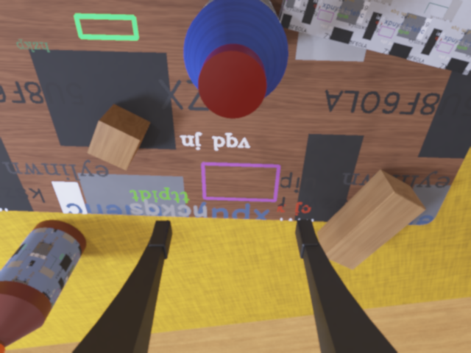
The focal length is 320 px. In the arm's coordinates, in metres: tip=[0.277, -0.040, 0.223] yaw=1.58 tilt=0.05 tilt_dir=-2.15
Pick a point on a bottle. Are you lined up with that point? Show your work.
Bottle: pixel (235, 65)
Spot straight below the gripper: (240, 95)
Offset right in the picture ≈ 0.000 m
Offset up in the picture ≈ 0.074 m
Picture right, in the arm's axes = (cos(yaw), sin(yaw)) = (cos(1.58), sin(1.58)) = (-0.009, 1.000)
Picture up, in the arm's axes = (-sin(yaw), cos(yaw)) = (-1.000, -0.009)
Move = offset right × picture right + offset up × picture up = 0.000 × (-0.009, 1.000) + 0.074 × (-1.000, -0.009) = (-0.074, -0.001) m
Goal = tip + move = (0.277, -0.040) + (-0.074, -0.001) = (0.203, -0.041) m
Distance to move = √((-0.074)² + (-0.001)²) = 0.074 m
Lined up (within 0.02 m)? 0.074 ≥ 0.02, so no
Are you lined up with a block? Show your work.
Block: pixel (118, 137)
Spot straight below the gripper: (240, 95)
Offset right in the picture ≈ -0.112 m
Offset up in the picture ≈ -0.026 m
Picture right, in the arm's axes = (cos(yaw), sin(yaw)) = (cos(1.58), sin(1.58)) = (-0.009, 1.000)
Picture up, in the arm's axes = (-sin(yaw), cos(yaw)) = (-1.000, -0.009)
Move = offset right × picture right + offset up × picture up = -0.112 × (-0.009, 1.000) + (-0.026) × (-1.000, -0.009) = (0.027, -0.112) m
Goal = tip + move = (0.277, -0.040) + (0.027, -0.112) = (0.304, -0.152) m
Distance to move = √(0.027² + (-0.112)²) = 0.115 m
Lined up (within 0.02 m)? 0.115 ≥ 0.02, so no
